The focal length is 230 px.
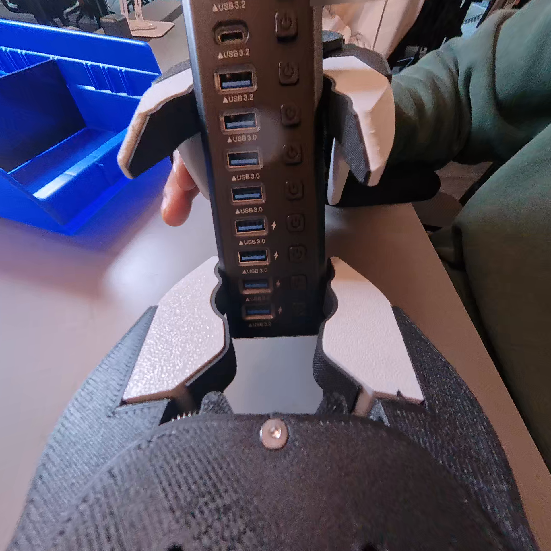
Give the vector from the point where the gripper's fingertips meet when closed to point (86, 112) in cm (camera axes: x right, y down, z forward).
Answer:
(-26.4, -22.0, 18.0)

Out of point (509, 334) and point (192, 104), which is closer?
point (192, 104)

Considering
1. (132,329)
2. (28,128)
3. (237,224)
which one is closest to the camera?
(132,329)

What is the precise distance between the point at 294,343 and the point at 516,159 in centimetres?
26.5

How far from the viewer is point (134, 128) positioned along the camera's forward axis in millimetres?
81

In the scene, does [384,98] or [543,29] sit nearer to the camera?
[384,98]

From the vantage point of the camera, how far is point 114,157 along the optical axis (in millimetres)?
232

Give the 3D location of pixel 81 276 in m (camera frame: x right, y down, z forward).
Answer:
(-0.171, 0.001, 0.204)

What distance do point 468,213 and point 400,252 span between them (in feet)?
0.298

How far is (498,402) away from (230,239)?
217 mm

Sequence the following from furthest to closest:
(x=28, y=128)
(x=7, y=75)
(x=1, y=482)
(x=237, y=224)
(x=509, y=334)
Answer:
(x=28, y=128), (x=7, y=75), (x=509, y=334), (x=1, y=482), (x=237, y=224)

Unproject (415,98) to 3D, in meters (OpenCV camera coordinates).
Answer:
(0.153, -0.194, 0.253)

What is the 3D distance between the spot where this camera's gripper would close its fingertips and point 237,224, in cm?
4.8

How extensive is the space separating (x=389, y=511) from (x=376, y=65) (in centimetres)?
15.3

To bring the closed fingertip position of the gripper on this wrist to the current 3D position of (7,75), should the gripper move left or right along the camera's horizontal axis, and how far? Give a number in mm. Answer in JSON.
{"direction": "left", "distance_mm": 285}

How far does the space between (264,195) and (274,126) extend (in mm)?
26

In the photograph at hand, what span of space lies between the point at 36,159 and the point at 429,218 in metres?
0.565

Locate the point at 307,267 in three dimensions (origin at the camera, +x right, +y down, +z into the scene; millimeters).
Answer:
(14, -4, 105)

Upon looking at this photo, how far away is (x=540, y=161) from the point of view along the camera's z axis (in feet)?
0.645

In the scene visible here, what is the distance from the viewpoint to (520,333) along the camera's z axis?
0.600ft

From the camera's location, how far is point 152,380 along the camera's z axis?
64 mm

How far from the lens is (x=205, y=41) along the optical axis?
8.3 centimetres

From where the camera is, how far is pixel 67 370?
0.529 ft

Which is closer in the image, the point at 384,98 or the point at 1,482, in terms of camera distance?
the point at 384,98

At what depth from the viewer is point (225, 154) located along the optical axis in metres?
0.093

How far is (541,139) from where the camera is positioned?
198mm

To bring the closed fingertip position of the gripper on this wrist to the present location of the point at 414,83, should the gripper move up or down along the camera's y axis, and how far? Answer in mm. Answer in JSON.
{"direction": "up", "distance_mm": 204}
